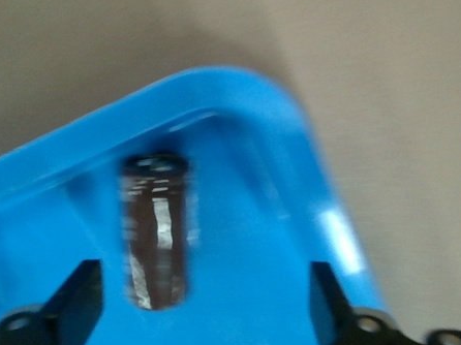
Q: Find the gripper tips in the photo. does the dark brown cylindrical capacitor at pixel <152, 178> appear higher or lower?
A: higher
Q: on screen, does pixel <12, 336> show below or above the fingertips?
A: below
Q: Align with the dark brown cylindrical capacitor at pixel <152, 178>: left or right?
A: left
